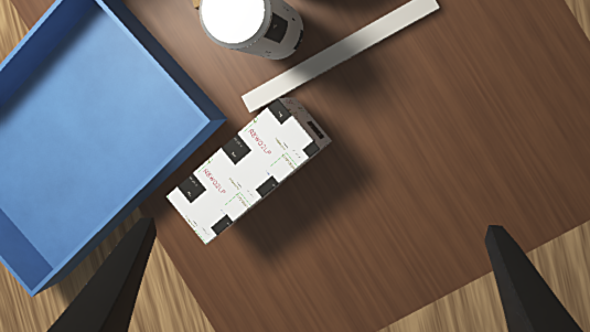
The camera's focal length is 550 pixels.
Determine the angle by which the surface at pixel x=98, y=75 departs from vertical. 90°
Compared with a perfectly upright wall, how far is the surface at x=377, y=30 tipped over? 90°
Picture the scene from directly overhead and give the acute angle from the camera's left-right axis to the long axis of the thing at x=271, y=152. 41°
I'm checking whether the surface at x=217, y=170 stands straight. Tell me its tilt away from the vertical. 90°
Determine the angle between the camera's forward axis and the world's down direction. 14°
